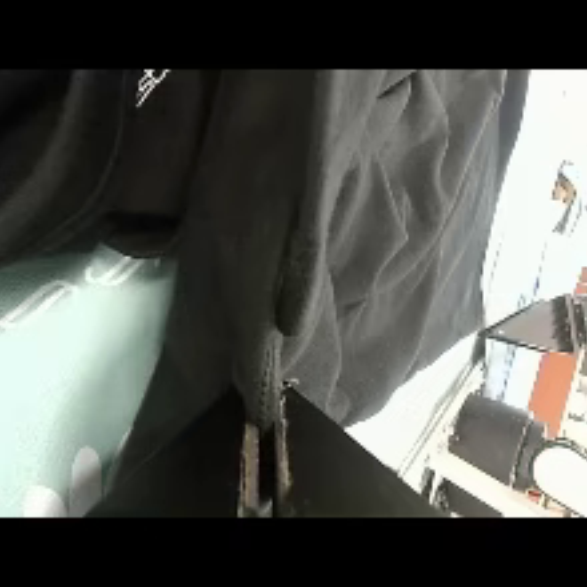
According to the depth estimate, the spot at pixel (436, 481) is 71.9 centimetres from the camera.
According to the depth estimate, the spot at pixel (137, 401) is 22.1 centimetres from the camera.
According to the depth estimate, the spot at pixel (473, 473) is 68.1 centimetres from the camera.
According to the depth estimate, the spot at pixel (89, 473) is 20.7 centimetres from the camera.
